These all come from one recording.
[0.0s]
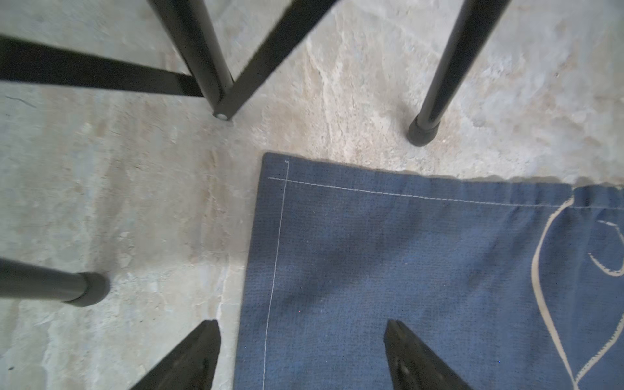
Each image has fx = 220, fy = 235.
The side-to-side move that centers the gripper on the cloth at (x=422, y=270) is 85 mm right.
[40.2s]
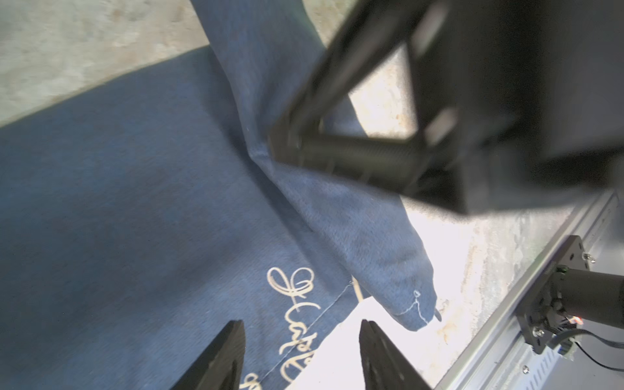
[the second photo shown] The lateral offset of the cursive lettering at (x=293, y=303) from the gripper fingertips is 10 mm left.
